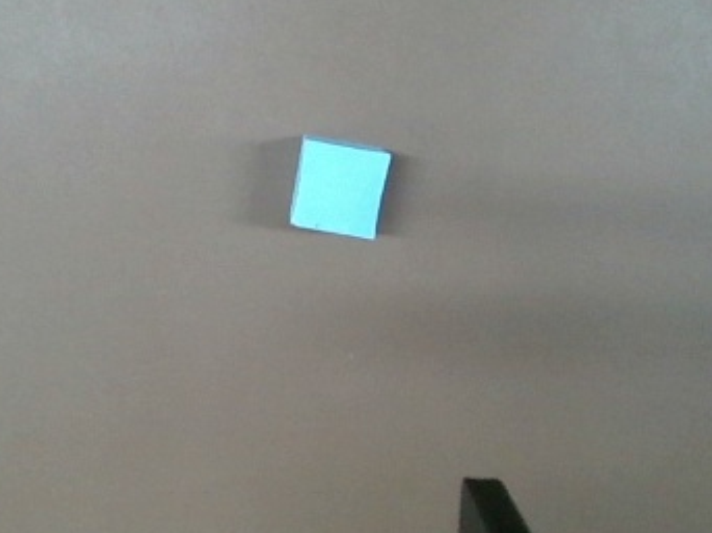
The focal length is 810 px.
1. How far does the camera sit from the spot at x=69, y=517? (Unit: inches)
Somewhere near 25.5 in.
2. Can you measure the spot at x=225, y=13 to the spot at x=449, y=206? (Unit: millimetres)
Roughly 220 mm.
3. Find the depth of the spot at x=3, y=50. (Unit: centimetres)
Looks like 56.5 cm.
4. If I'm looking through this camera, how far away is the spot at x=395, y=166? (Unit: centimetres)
That's 60.6 cm.
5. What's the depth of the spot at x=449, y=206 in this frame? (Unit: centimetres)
I'd say 61.6 cm.
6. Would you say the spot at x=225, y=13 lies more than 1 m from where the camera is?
no
